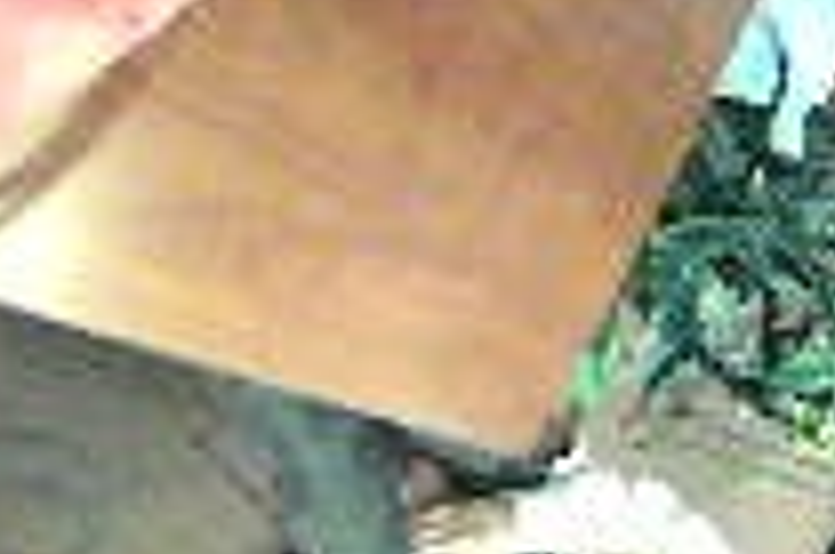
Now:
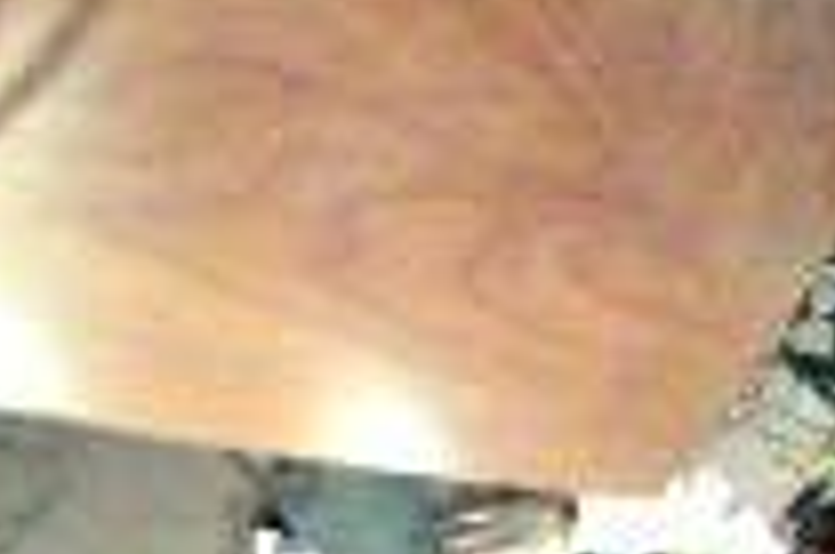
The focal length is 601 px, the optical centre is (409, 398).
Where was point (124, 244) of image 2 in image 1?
[161, 265]
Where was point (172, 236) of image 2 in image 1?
[179, 262]
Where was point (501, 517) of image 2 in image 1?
[456, 515]
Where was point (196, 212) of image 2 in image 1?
[188, 253]
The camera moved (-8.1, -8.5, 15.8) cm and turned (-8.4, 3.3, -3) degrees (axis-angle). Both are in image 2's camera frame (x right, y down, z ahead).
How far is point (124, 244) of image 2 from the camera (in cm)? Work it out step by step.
Same point in image 1: (161, 265)
Lens distortion: too large to triangulate
Depth by eye: about 10.4 cm
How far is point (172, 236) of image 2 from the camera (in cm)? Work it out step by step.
Same point in image 1: (179, 262)
Lens distortion: too large to triangulate
Depth by eye: about 10.9 cm
